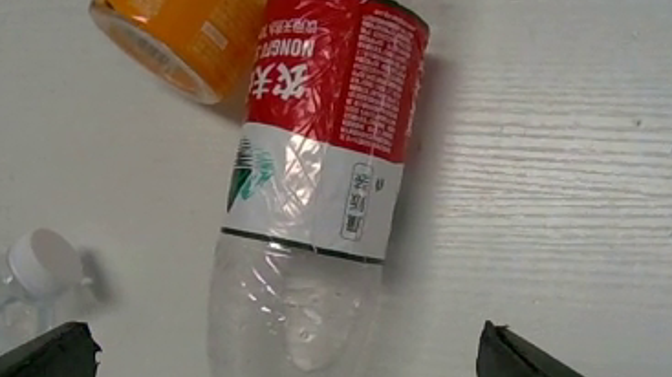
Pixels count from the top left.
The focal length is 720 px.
[request] To make space for a caption beside the orange bottle seen at (178,2), away from the cap seen at (44,262), should the image be padded on the right or left edge?
[reply] right
[request] If the image is cropped to the columns between its left edge and the orange bottle seen at (178,2)'s center, is the cap seen at (44,262)'s center inside the crop?
[reply] yes
